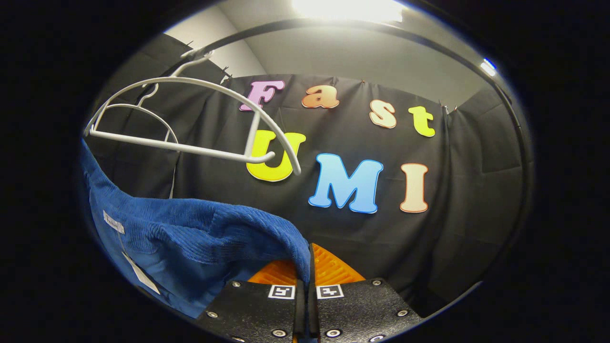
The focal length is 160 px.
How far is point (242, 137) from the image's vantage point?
0.807 metres

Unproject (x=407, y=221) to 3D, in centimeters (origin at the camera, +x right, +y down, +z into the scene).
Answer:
(52.0, 26.8, 62.5)

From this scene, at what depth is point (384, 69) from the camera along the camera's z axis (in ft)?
5.074

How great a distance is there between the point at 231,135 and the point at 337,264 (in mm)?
924

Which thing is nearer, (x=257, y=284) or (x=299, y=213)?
(x=257, y=284)

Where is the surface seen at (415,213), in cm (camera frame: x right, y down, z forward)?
(56.4, 22.3, 62.1)

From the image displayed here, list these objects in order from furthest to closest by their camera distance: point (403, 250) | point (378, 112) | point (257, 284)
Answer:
point (378, 112), point (403, 250), point (257, 284)

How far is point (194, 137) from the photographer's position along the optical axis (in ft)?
2.641

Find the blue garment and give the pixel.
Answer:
[200, 233]

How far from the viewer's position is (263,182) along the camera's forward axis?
756 mm

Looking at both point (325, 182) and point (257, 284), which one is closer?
point (257, 284)

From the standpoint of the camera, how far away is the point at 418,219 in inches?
23.97

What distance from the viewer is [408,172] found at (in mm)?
669

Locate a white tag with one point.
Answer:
[113,222]

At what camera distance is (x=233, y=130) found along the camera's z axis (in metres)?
0.816

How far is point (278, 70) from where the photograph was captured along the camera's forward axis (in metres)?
2.068

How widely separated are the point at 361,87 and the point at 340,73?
168.9 centimetres

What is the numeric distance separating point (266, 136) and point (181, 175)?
2.238ft

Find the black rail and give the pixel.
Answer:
[386, 30]

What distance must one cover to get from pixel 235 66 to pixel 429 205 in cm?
272.5
